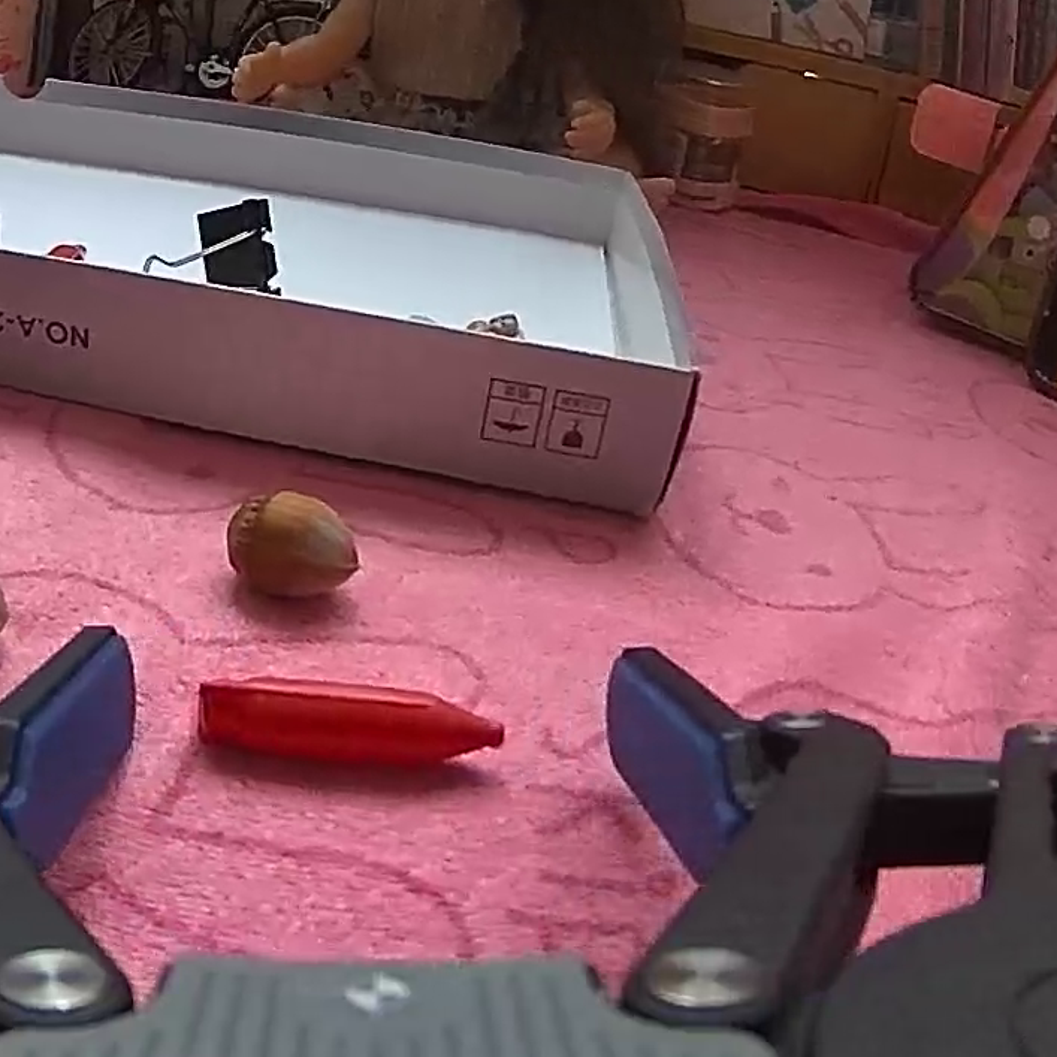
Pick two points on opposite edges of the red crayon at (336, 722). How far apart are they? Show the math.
Real span ≈ 4.6 cm
Edge pixels: (197, 712), (503, 735)
Span in the image = √((503 − 197)² + (735 − 712)²) = 307 px
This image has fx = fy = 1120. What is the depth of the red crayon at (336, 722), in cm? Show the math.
Distance = focal length × real span ÷ span in the image = 1120 × 4.6 ÷ 307 = 16.8 cm
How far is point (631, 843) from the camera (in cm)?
15.3
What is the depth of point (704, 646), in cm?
20.3
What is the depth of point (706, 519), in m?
0.25
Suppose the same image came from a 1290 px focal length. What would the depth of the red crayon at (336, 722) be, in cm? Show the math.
Distance = focal length × real span ÷ span in the image = 1290 × 4.6 ÷ 307 = 19.3 cm
